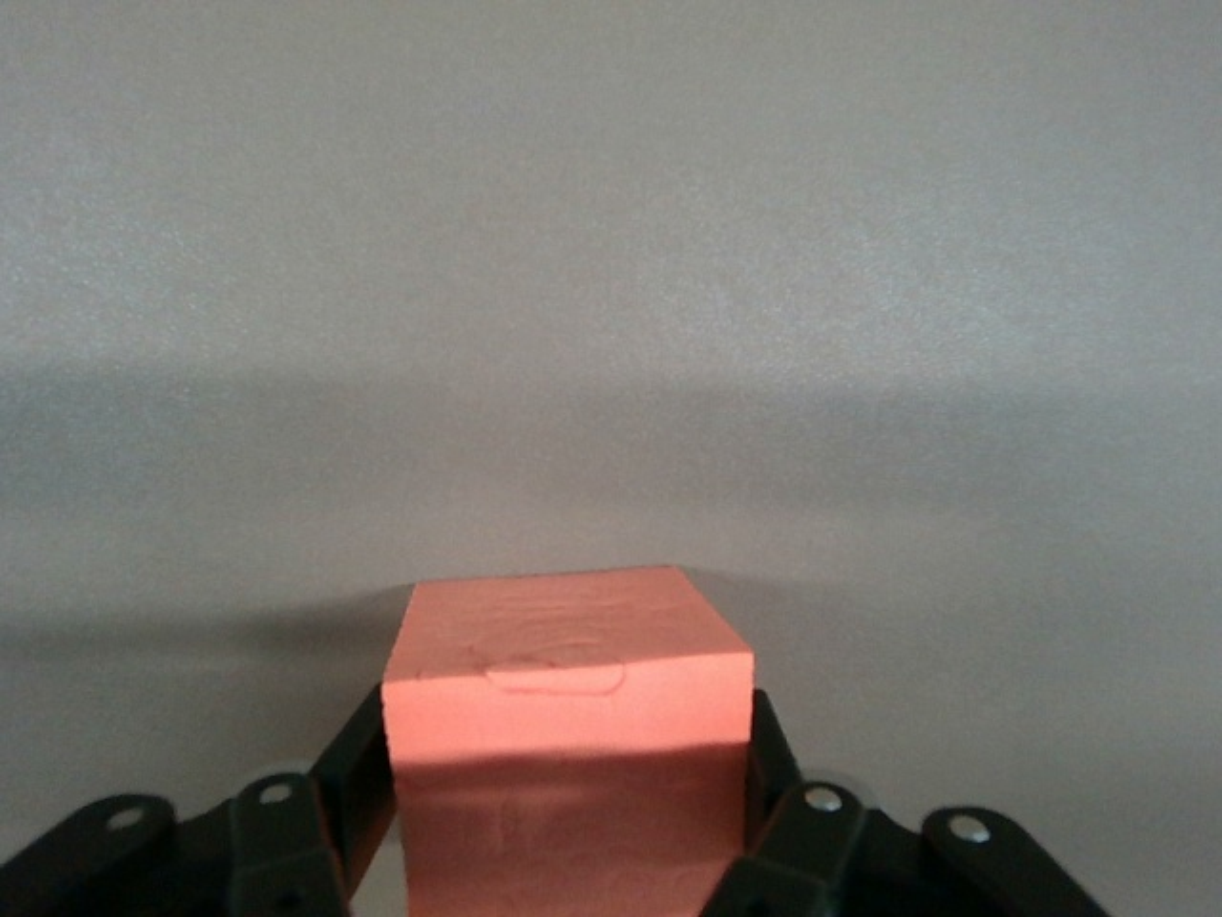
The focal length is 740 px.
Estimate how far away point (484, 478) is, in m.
0.167
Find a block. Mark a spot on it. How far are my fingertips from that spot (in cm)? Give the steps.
Where the fingertips would meet: at (570, 746), depth: about 16.4 cm
Block: at (566, 715), depth: about 12.2 cm
Forward = object depth - fingertip depth = 12.2 - 16.4 = -4.2 cm
Right of the fingertips: about 0.2 cm
Down from the fingertips: about -2.1 cm
Distance = sqrt(forward^2 + right^2 + down^2) = sqrt((-4.2)^2 + 0.2^2 + (-2.1)^2) = 4.7 cm
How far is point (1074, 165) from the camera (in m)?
0.179
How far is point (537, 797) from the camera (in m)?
0.124
